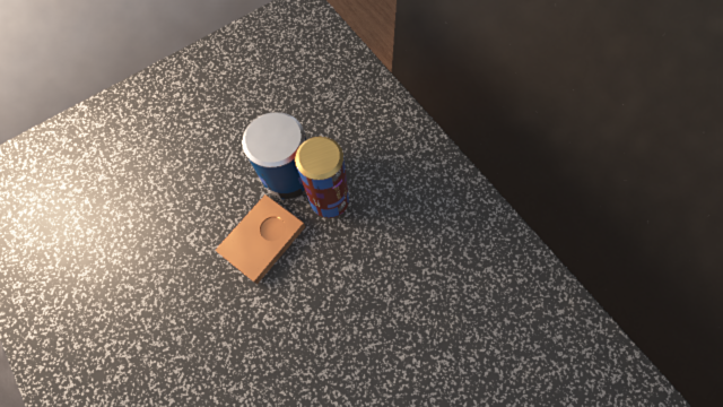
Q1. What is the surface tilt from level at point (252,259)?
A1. 0°

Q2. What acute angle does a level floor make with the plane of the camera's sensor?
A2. 21°

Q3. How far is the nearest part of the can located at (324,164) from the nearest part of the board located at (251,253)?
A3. 2.3 centimetres

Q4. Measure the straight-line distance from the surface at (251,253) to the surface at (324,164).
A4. 17.0 centimetres

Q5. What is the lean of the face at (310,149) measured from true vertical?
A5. 89°

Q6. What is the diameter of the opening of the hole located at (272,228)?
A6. 3.4 centimetres

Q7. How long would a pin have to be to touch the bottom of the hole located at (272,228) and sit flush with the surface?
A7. 0.4 centimetres

